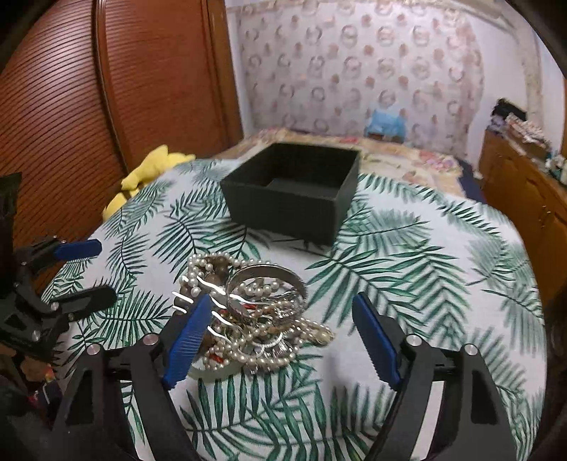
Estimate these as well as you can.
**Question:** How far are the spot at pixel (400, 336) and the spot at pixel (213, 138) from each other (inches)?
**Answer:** 55.2

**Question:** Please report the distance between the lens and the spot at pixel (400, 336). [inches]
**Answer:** 2.9

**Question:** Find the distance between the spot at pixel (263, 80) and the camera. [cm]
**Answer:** 176.2

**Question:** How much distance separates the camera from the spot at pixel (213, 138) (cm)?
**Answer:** 121.1

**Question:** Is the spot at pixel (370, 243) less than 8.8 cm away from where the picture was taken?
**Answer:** Nope

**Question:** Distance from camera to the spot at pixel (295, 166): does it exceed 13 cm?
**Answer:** Yep

